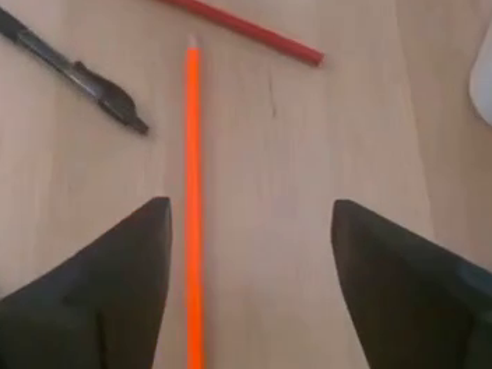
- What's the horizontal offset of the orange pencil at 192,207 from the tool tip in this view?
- For the orange pencil at 192,207: 1.9 cm to the left.
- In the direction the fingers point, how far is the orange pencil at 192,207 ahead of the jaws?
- 10.4 cm from the fingertips.
